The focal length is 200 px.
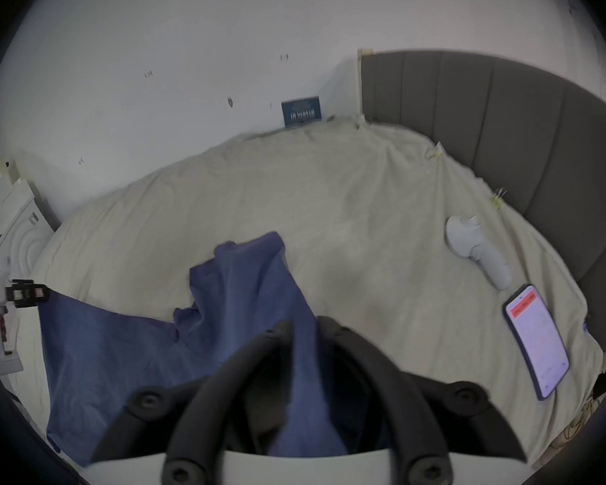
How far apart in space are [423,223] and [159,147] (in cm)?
109.8

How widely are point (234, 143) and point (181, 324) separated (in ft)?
2.441

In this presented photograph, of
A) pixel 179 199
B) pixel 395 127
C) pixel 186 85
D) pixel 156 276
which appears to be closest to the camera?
pixel 156 276

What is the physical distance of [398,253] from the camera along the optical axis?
0.252m

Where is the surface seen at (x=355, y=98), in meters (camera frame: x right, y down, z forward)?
(0.250, -0.688, 0.793)

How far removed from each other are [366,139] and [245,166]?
1.148 ft

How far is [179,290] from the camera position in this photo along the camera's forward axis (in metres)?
0.269

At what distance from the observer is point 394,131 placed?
490 millimetres

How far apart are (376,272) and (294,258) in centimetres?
11.1

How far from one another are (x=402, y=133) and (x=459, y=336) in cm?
51.7

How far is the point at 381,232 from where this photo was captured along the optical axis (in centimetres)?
27.9

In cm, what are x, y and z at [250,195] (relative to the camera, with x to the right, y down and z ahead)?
(-11.0, -9.6, 40.4)

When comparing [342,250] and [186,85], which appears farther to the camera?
[186,85]

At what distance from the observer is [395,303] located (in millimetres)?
212

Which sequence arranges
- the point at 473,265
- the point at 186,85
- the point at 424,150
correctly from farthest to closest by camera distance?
the point at 186,85
the point at 424,150
the point at 473,265

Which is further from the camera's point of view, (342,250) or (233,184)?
(233,184)

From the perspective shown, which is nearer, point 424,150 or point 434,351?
point 434,351

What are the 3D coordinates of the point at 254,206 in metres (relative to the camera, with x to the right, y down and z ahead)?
(-0.093, -0.068, 0.375)

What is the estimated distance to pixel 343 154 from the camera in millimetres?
466

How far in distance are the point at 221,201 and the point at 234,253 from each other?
0.189m

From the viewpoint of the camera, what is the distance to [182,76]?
57.0 cm

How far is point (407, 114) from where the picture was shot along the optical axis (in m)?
0.464

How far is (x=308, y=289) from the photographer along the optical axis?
0.244 metres
